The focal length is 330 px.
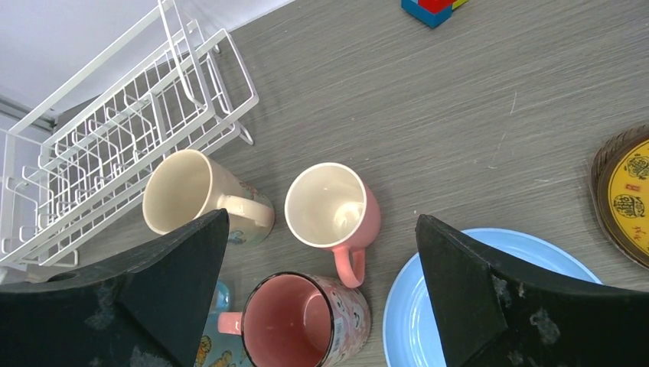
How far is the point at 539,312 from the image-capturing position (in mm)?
64

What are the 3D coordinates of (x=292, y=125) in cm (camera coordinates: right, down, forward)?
(-4.9, -8.6, 48.2)

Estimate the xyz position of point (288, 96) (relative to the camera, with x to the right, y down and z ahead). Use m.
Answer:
(-0.058, -0.134, 0.503)

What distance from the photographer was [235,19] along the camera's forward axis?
1.985ft

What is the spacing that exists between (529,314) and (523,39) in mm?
424

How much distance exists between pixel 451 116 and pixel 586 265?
20.2 centimetres

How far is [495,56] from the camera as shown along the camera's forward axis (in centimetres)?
39.6

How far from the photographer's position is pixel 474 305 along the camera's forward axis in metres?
0.09

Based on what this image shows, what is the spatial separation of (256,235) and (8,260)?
1.263ft

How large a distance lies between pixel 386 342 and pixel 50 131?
903 millimetres

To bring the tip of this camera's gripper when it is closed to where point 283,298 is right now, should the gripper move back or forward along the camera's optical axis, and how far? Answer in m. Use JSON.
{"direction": "forward", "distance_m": 0.177}

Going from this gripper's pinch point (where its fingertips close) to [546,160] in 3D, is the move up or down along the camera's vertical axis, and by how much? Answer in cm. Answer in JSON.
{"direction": "up", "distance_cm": 4.2}

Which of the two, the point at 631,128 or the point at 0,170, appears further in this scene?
the point at 0,170

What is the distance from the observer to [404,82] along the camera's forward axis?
0.43 metres

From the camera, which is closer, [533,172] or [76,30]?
[533,172]

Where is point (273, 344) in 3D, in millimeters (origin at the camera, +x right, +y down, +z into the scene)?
(-49, 148, 305)

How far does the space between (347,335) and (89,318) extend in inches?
9.92

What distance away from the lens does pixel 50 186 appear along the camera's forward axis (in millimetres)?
606

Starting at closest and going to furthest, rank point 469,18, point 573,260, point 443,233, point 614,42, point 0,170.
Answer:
point 443,233 → point 573,260 → point 614,42 → point 469,18 → point 0,170

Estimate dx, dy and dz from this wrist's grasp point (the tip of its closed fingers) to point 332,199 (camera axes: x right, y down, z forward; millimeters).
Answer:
(10, 0, 231)

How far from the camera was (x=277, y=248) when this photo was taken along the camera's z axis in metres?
0.43

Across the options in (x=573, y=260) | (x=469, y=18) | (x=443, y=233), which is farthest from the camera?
(x=469, y=18)

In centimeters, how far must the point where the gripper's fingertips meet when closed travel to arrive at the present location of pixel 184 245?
6.1

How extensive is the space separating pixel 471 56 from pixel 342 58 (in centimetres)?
17.6

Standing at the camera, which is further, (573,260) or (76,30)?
(76,30)

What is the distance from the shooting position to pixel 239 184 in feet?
1.23

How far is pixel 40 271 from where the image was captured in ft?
1.94
